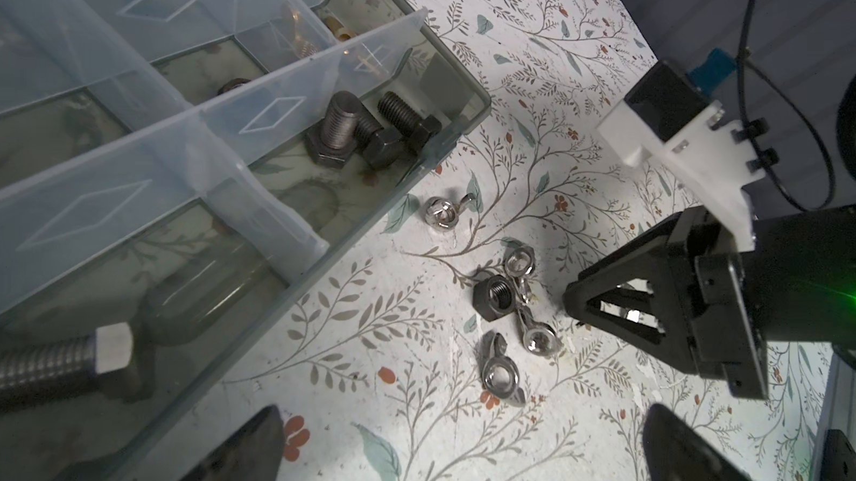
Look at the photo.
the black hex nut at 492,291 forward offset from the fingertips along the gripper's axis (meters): 0.123
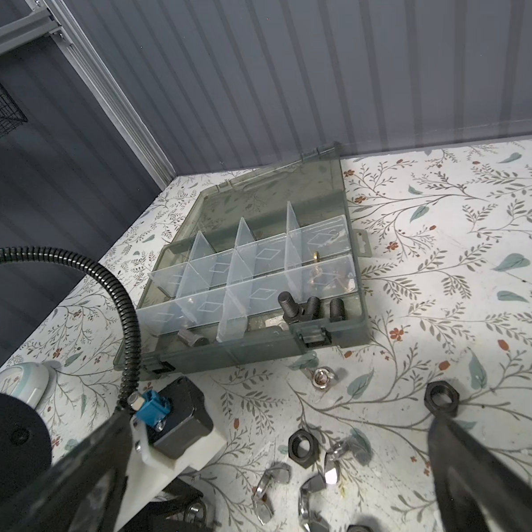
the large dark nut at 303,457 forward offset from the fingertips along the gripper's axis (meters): 0.090
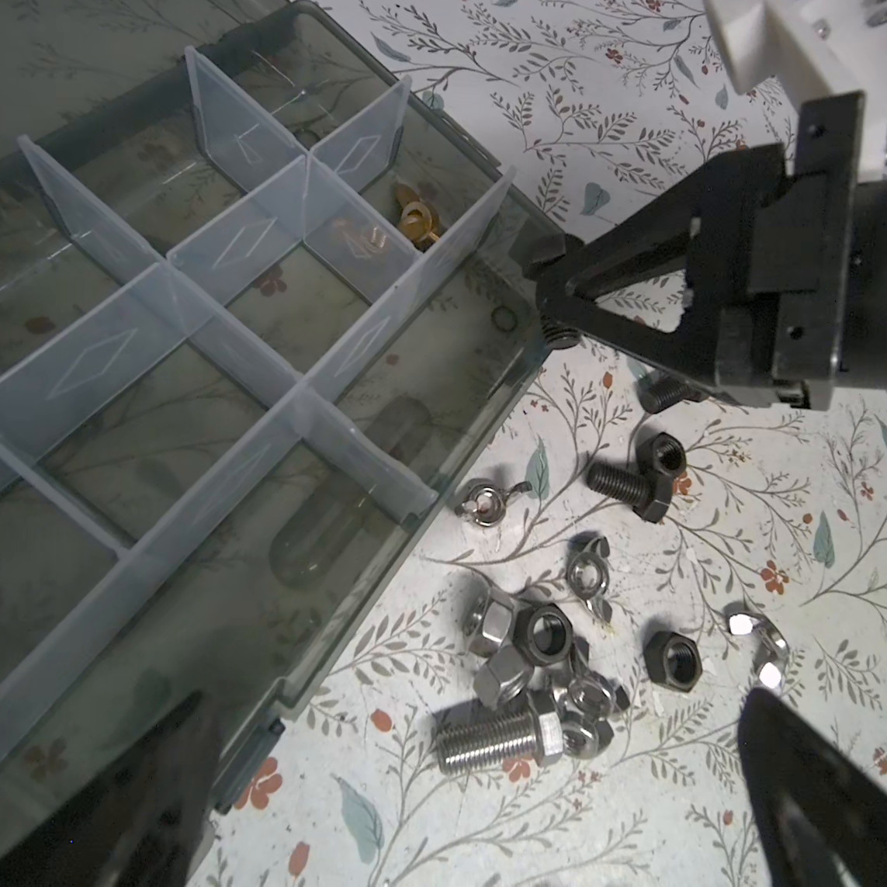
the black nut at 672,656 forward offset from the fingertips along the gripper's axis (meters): 0.120
